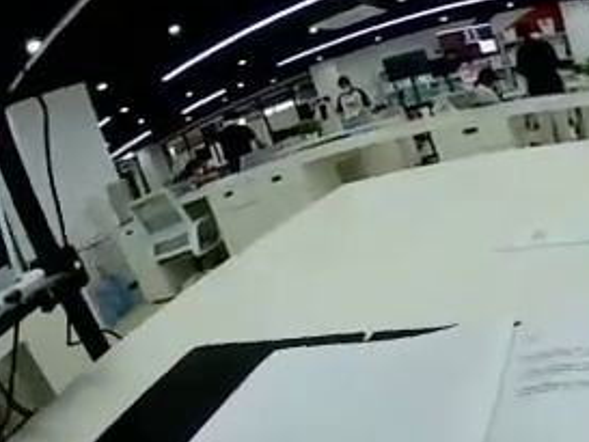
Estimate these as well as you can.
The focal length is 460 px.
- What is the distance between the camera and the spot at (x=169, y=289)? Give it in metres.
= 3.398
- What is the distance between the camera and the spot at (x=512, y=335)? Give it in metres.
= 0.224
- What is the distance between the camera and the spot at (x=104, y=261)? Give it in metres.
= 4.110
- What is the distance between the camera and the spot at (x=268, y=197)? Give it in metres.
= 2.734
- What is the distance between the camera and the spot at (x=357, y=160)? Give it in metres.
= 3.347
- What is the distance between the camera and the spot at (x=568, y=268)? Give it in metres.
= 0.297
